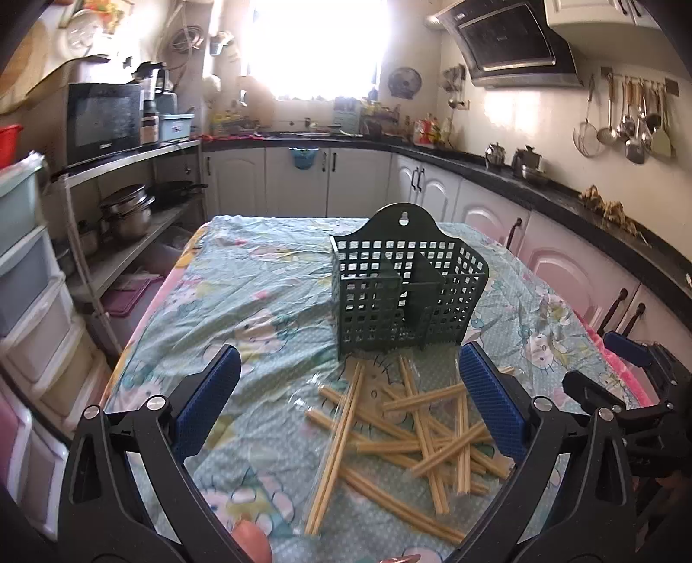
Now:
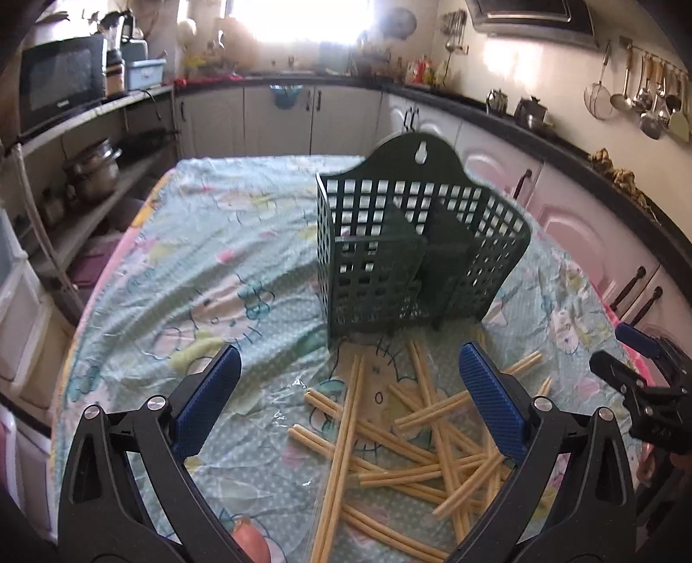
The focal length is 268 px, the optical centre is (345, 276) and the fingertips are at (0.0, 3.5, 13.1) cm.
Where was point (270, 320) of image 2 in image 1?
[295, 341]
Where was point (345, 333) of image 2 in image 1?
[351, 350]
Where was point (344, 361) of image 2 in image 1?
[349, 368]
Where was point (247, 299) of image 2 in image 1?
[278, 325]
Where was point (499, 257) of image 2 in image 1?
[465, 290]
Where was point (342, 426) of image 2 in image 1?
[344, 411]
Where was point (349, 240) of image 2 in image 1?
[351, 279]
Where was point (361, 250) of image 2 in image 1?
[359, 286]
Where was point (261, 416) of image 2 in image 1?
[286, 403]
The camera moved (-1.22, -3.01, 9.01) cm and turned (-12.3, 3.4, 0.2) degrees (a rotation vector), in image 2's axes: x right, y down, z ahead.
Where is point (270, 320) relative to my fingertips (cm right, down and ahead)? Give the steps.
Match in image 1: (295, 341)
Lens distortion: small
Without the rotation = (295, 341) rotated by (12.3, -3.4, -0.2) degrees = (280, 283)
Disparity in y = 283 - 320 = -37 px
Pixels from centre = 283 - 276 = 7 px
Depth = (focal length * move down - pixels from centre * move ahead) / disparity = (268 * (-3.01) - 7 * 9.01) / (-37) = (-806.68 - 63.07) / (-37) = -869.75 / (-37) = 23.5 cm
Right of the camera ≈ -6.9 cm
Down from the camera ≈ 4.1 cm
From the fingertips = (right, down, depth) - fingertips = (-6.9, 4.1, 23.5) - (0.0, 3.5, 13.1) = (-6.9, 0.6, 10.4) cm
Would closing now pinch that exact spot? no
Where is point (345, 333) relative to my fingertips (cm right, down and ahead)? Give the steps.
Match in image 1: (351, 350)
Lens distortion: small
Without the rotation = (351, 350) rotated by (12.3, -3.4, -0.2) degrees = (335, 291)
Disparity in y = 291 - 333 = -42 px
Pixels from centre = 291 - 276 = 15 px
Depth = (focal length * move down - pixels from centre * move ahead) / disparity = (268 * (-3.01) - 15 * 9.01) / (-42) = (-806.68 - 135.15) / (-42) = -941.83 / (-42) = 22.4 cm
Right of the camera = (x - centre x) * depth / focal length = (345 - 345) * 22.4 / 268 = 0.0 cm
Down from the camera = (y - centre y) * depth / focal length = (333 - 276) * 22.4 / 268 = 4.8 cm
From the fingertips = (right, down, depth) - fingertips = (0.0, 4.8, 22.4) - (0.0, 3.5, 13.1) = (0.0, 1.3, 9.3) cm
Would closing now pinch that exact spot? no
